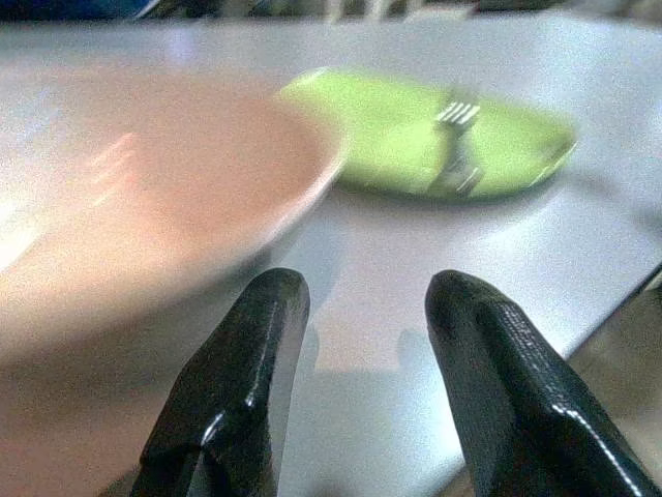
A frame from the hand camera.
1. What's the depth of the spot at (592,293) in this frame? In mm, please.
About 166 millimetres
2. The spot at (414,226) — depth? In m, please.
About 0.196 metres
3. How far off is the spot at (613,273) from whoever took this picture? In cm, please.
About 17.6 centimetres
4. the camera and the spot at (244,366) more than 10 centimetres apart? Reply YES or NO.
NO
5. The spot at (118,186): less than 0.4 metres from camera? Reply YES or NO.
YES
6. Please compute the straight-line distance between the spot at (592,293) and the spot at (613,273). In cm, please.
About 2.1 centimetres
